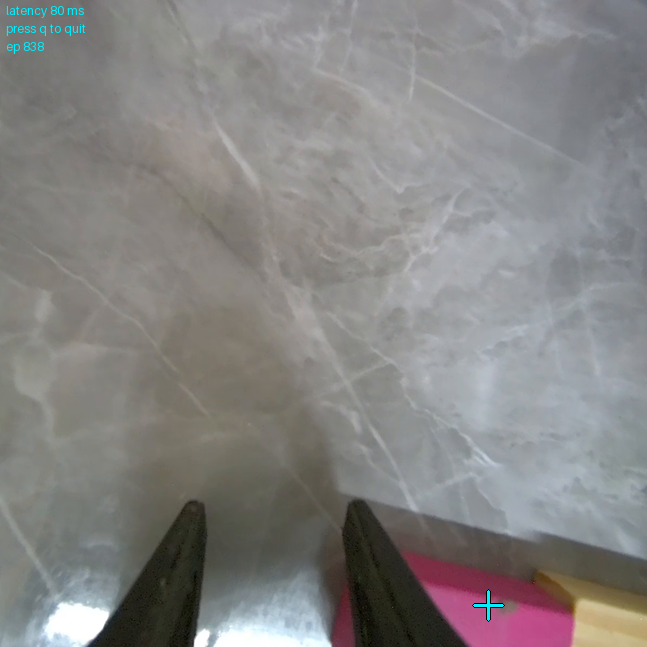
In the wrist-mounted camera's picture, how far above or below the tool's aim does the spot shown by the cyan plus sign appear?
down 1.7 cm
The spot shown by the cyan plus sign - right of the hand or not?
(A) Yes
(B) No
A
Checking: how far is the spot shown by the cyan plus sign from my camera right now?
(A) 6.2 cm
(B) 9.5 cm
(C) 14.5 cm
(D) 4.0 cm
B
